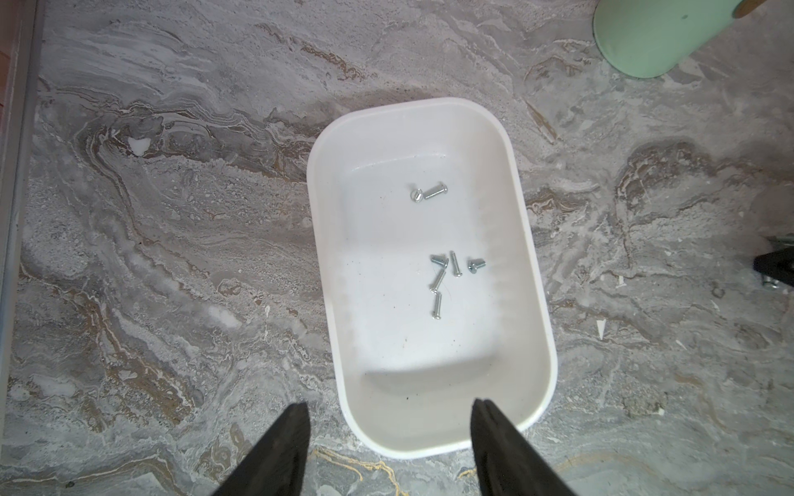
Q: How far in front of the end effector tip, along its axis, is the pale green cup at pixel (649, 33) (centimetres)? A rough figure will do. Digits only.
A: 25
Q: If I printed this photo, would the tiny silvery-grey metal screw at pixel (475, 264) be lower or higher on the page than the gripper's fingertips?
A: Higher.
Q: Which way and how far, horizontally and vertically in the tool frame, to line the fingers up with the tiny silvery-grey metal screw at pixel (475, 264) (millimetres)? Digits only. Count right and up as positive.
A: [81, -40]
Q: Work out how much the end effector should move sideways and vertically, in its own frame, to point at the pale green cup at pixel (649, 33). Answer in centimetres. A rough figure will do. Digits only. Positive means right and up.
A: [24, 14]
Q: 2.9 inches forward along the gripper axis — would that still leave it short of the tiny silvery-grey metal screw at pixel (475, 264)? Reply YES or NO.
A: YES.
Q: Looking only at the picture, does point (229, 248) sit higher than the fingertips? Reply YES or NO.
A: YES.
